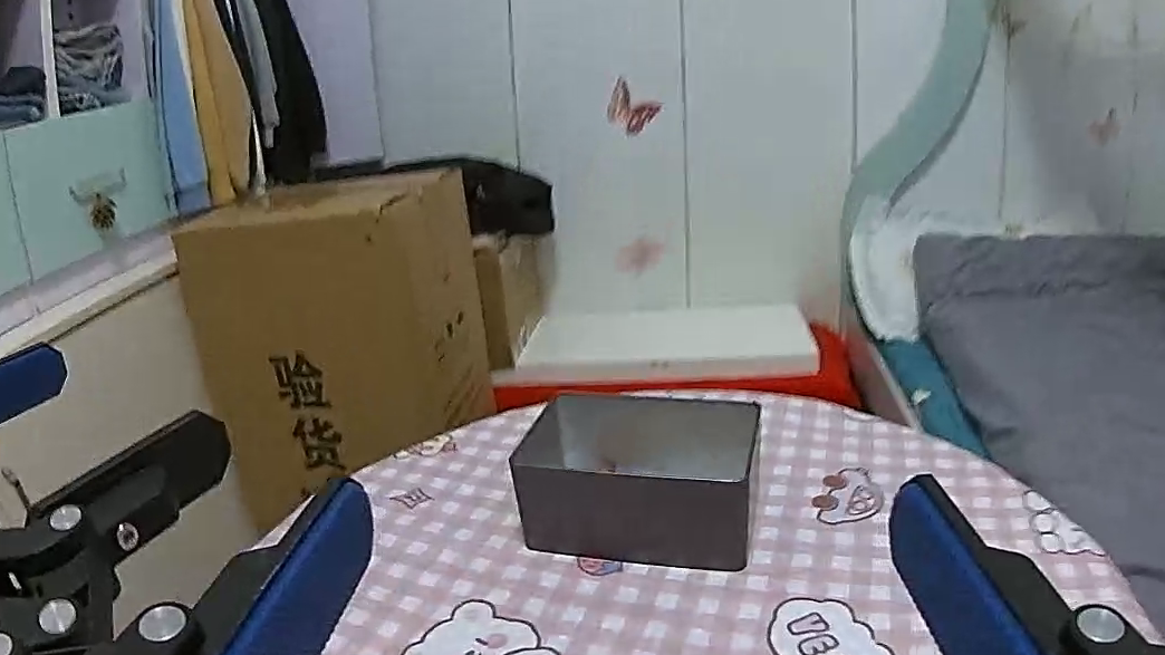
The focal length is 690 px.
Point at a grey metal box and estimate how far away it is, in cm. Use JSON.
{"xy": [639, 481], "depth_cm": 37.5}
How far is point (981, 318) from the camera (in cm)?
114.5
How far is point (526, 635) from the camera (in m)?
0.343
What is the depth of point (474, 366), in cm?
124.3
